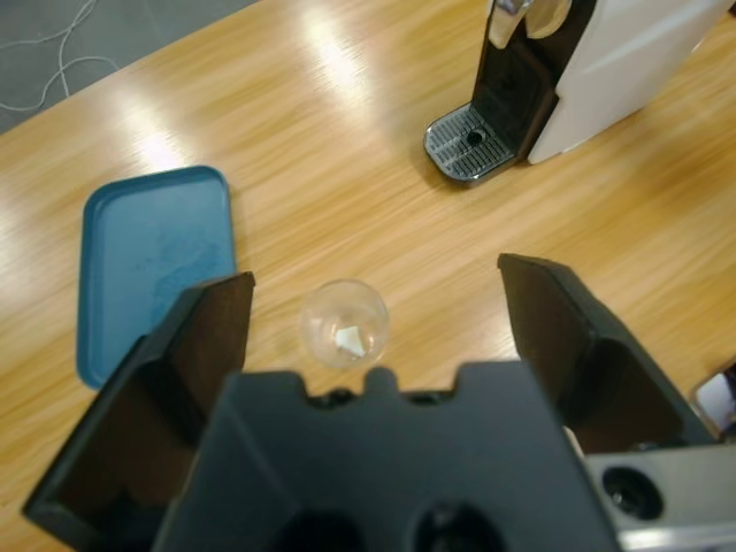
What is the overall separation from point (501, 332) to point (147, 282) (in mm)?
383

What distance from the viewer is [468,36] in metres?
0.437

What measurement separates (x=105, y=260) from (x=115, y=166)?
0.411ft

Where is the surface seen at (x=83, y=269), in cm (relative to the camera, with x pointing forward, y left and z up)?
(37.3, 32.2, 3.1)

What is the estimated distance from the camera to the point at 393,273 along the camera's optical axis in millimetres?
364

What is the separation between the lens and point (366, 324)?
0.351 meters

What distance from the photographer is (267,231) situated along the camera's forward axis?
1.259 feet

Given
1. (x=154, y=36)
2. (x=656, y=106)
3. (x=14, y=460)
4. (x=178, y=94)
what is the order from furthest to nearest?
(x=154, y=36) > (x=178, y=94) > (x=656, y=106) > (x=14, y=460)

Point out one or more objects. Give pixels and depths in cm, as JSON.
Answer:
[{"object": "tumbler", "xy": [343, 323], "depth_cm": 35.3}, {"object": "blue tray", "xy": [155, 265], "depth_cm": 38.0}]

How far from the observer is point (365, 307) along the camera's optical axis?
342mm

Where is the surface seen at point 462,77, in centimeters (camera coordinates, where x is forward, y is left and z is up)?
(42.1, -10.8, 27.3)

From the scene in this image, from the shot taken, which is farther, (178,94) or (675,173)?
(178,94)

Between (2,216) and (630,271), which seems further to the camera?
(2,216)

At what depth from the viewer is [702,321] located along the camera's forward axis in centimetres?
33.2

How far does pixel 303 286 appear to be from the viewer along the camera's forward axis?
366mm

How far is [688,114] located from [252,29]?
0.563 m

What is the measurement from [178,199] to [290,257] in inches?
6.14

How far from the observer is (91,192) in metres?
0.410
